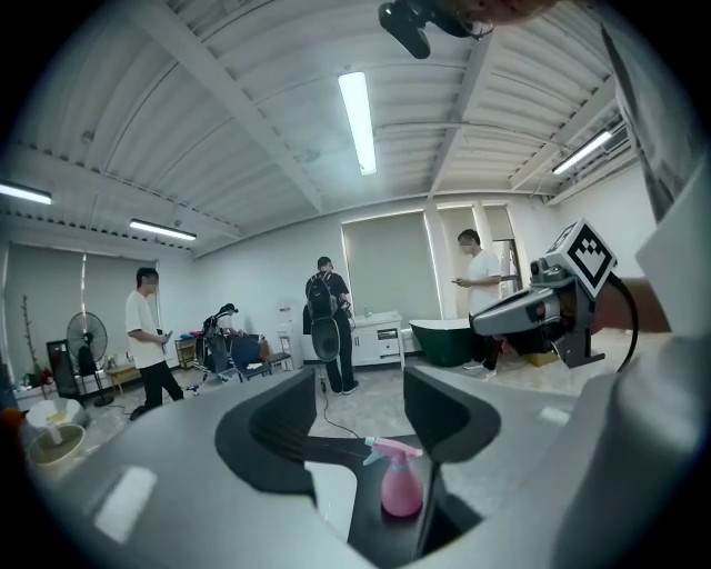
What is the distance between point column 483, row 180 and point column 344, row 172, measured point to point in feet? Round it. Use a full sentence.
In the real scene, point column 483, row 180 and point column 344, row 172 are separated by 8 feet, point to point.
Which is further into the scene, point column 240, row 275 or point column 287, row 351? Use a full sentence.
Of point column 240, row 275 and point column 287, row 351, the one farther from the camera is point column 240, row 275.
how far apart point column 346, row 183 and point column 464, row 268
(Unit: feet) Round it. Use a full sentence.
A straight line from point column 346, row 183 to point column 464, row 268 would be 8 feet long.
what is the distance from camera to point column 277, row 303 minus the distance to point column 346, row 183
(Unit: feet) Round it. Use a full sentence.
From the camera, point column 277, row 303 is more distant than point column 346, row 183 by 2 feet.
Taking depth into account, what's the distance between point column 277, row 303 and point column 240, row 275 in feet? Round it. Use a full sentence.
A string stretched from point column 277, row 303 to point column 240, row 275 would measure 4 feet.
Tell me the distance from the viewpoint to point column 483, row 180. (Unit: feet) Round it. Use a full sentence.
From where the picture was taken, point column 483, row 180 is about 8 feet away.
